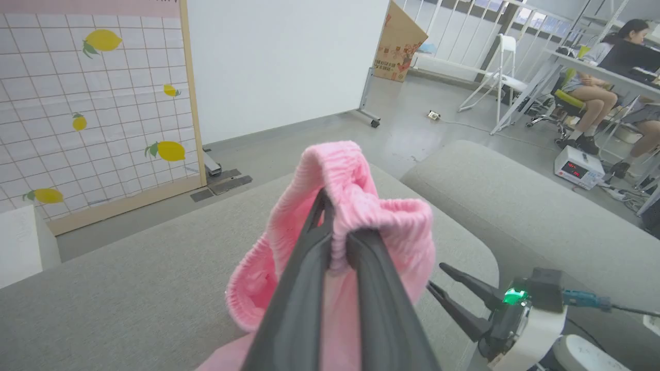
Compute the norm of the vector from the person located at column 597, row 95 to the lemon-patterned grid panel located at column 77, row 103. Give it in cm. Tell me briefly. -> Estimated: 357.6 centimeters.
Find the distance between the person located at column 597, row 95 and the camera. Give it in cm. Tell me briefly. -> Approximately 221.0 centimeters.
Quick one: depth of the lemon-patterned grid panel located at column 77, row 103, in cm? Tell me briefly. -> Estimated at 60.3 centimeters.
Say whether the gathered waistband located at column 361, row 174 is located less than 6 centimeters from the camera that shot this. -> no
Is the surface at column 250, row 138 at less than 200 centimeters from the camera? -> yes
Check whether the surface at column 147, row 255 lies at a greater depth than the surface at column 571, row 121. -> no
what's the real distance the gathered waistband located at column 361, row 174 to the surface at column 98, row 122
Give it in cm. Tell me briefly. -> About 85.7 centimeters.
